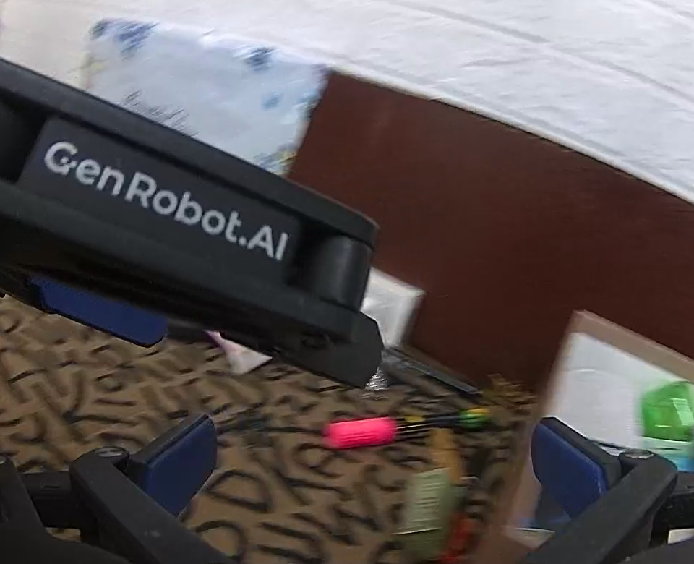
### Depth-wise, how much farther is pixel (x=157, y=63) than pixel (x=534, y=16) in cm?
22.1

### From where the camera stands, is pixel (x=623, y=423) or pixel (x=336, y=8) closer?
pixel (x=623, y=423)

### Pixel (x=235, y=494) or pixel (x=390, y=398), which one's closer?
pixel (x=235, y=494)

### From the camera, how far is pixel (x=247, y=92) in cm?
57.2

### Straight-line distance, pixel (x=390, y=398) to pixel (x=157, y=63) in cm?
54.0

